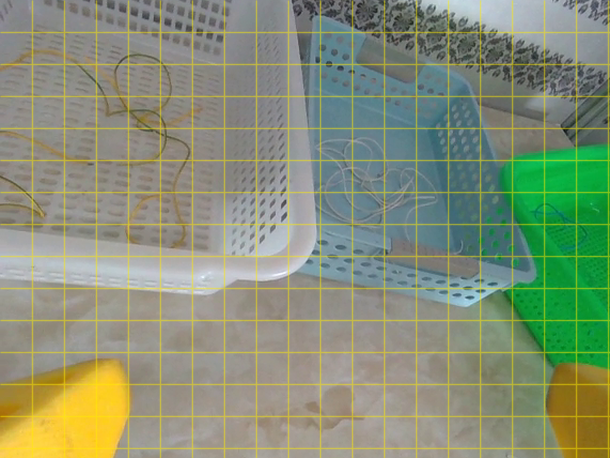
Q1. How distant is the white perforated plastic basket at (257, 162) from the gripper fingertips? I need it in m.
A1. 0.257m

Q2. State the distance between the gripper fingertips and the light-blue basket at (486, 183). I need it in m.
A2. 0.384m

